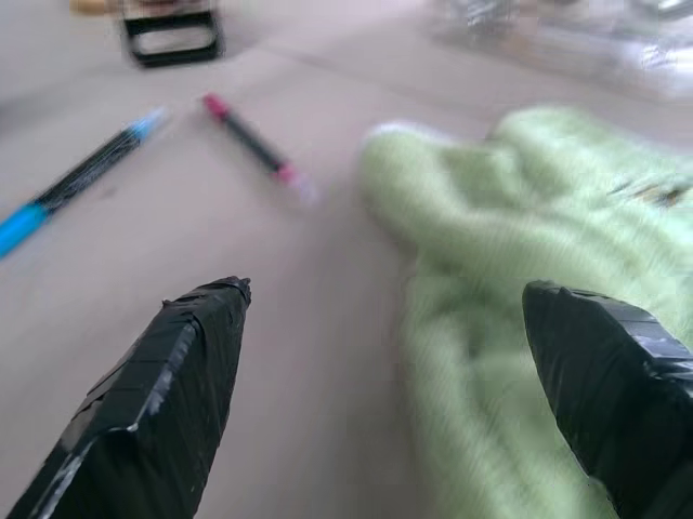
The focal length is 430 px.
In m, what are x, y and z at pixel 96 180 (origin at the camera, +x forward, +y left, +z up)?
(0.242, 0.141, 0.045)

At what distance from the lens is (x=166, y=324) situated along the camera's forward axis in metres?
0.071

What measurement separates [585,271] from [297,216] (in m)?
0.123

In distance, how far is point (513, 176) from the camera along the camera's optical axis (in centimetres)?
20.3

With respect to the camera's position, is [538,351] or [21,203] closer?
[538,351]

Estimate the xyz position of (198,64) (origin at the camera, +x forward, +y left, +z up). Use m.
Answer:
(0.363, 0.123, 0.167)

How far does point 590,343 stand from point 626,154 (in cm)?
19.4

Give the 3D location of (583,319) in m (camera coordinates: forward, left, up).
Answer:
(0.077, -0.044, -0.011)

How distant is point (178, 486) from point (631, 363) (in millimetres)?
71

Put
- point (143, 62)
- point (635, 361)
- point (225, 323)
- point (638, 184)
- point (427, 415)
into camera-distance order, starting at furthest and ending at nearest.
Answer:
point (143, 62)
point (638, 184)
point (427, 415)
point (225, 323)
point (635, 361)

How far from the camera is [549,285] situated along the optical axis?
0.092 metres

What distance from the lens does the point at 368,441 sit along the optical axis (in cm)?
11.8

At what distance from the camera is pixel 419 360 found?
0.134m

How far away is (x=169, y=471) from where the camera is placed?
0.198 ft

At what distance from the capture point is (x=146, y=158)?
0.840 ft

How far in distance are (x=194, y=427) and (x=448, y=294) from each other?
0.106m

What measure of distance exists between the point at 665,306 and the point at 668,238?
1.49 inches

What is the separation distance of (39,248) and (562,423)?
0.741 feet

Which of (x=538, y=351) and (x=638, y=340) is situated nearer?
(x=638, y=340)

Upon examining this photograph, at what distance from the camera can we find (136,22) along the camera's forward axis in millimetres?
344

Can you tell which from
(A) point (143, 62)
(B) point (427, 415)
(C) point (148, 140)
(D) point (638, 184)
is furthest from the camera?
(A) point (143, 62)

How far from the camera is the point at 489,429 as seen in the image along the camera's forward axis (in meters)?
0.113
